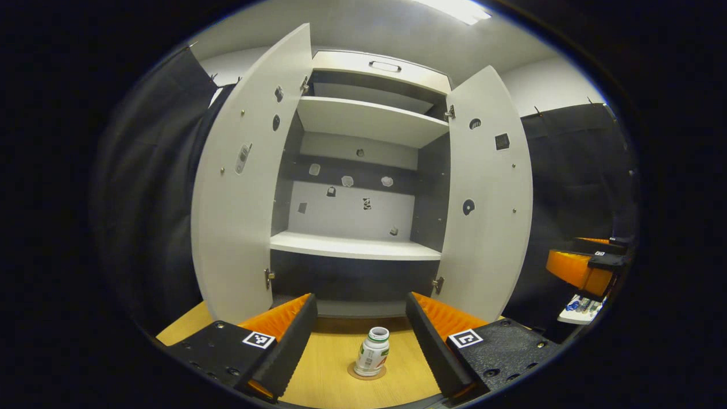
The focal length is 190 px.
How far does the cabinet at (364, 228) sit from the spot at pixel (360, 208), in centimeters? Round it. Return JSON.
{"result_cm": 9}

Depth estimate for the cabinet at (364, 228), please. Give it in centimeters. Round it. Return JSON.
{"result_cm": 74}

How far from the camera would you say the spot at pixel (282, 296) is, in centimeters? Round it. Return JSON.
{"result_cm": 45}

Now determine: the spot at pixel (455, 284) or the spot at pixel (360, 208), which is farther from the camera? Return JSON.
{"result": "spot at pixel (360, 208)"}

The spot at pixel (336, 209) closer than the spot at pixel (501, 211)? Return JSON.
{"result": false}

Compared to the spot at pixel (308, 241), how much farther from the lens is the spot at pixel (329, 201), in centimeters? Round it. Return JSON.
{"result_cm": 20}

